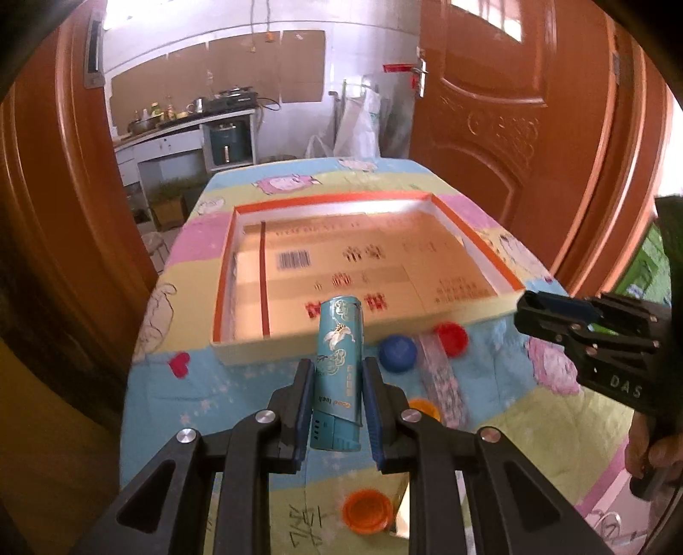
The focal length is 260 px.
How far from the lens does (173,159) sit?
1.44 m

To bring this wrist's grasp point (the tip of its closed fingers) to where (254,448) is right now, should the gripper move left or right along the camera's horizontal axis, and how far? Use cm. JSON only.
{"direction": "left", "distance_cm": 2.3}

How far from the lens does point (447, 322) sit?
0.708 feet

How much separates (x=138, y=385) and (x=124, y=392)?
0.02 metres

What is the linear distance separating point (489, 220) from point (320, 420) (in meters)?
0.46

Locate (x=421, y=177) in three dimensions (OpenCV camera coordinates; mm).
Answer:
(188, -277, 536)

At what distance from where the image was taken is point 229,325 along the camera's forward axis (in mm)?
216

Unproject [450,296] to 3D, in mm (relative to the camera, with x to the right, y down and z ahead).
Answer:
(116, -2, 256)

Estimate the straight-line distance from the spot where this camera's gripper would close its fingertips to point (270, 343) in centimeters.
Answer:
7.0

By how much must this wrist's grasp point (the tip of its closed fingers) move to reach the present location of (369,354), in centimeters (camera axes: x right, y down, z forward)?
(2.4, 1.0, 7.8)

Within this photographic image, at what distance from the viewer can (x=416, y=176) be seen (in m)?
0.54

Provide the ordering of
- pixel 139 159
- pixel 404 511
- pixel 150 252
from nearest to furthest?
pixel 404 511
pixel 150 252
pixel 139 159

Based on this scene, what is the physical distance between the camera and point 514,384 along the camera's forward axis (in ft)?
0.60

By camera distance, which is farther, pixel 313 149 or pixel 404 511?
pixel 313 149

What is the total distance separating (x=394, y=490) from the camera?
0.13 metres

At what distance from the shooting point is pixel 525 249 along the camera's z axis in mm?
346

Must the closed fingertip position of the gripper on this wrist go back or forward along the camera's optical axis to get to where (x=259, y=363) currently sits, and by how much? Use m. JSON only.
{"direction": "forward", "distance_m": 0.066}

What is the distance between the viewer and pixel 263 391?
0.18m

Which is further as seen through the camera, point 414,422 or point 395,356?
point 395,356

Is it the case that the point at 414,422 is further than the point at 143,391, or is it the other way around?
the point at 143,391

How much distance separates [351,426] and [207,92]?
225.0 cm

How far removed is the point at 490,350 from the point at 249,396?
0.21 meters

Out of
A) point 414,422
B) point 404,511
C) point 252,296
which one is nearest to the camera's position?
point 414,422

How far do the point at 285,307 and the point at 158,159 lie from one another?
2.00 meters

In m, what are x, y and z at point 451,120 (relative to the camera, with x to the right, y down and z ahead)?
(0.402, -0.638, 0.716)

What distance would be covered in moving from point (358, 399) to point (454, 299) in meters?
0.19

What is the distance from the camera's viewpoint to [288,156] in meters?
1.82
